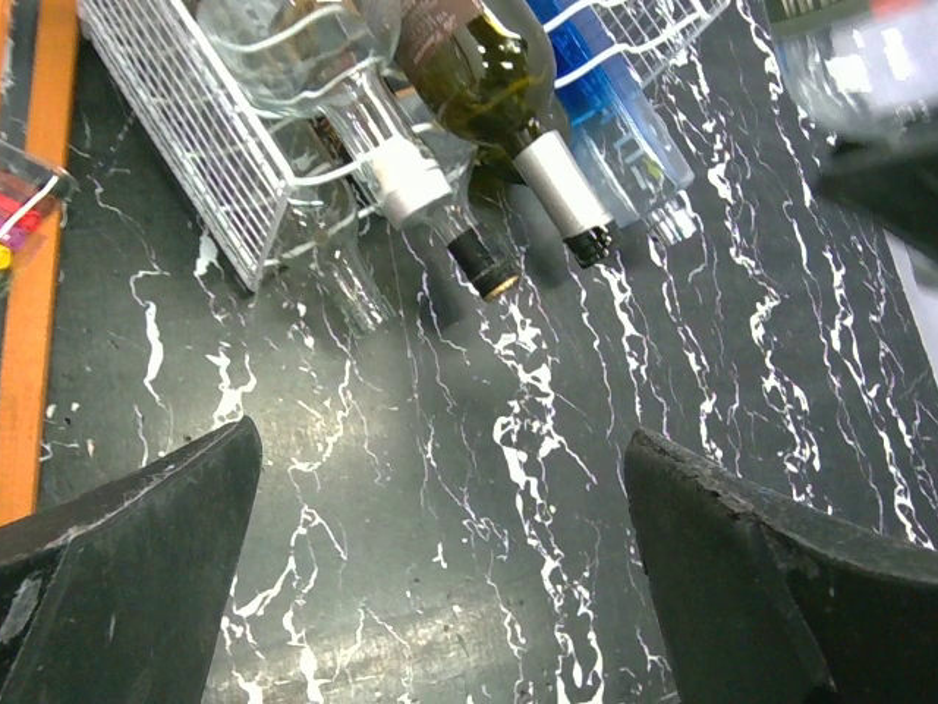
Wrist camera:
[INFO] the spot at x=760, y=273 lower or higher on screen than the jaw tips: Higher.
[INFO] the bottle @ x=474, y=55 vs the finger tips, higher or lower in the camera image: Higher.
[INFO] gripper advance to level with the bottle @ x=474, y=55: 0.239 m.
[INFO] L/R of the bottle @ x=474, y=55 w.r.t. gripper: Right.
